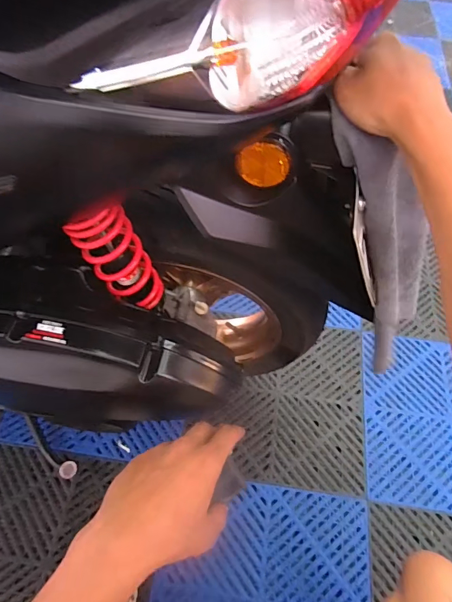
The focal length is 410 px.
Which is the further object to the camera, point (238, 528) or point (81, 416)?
point (238, 528)

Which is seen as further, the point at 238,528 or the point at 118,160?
the point at 238,528

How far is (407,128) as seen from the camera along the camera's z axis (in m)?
0.328

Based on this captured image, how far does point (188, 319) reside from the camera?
666 mm

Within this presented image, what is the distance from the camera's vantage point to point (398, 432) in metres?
0.907

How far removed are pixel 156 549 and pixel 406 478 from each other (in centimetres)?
73.4

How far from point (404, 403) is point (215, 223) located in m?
0.744

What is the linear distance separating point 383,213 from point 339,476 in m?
0.641

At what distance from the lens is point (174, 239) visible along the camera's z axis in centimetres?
52.5

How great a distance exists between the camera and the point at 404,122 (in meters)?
0.329

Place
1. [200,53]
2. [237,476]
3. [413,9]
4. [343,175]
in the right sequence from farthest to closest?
1. [413,9]
2. [343,175]
3. [237,476]
4. [200,53]

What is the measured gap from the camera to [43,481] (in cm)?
84.4

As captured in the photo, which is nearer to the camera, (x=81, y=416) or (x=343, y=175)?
(x=343, y=175)

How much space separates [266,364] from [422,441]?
0.404m

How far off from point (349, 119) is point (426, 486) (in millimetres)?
789

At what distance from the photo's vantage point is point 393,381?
965 mm

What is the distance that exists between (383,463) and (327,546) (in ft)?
0.686

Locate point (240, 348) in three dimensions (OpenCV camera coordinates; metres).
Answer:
(0.030, 0.096, 0.829)

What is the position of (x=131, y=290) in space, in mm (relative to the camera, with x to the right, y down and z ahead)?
(-113, -13, 492)

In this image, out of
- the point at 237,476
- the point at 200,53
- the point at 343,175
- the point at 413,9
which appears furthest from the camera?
the point at 413,9

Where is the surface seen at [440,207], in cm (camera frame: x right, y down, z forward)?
(16.6, -7.2, 31.7)

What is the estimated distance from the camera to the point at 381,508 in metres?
0.824

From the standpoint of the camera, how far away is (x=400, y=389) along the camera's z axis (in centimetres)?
95.4
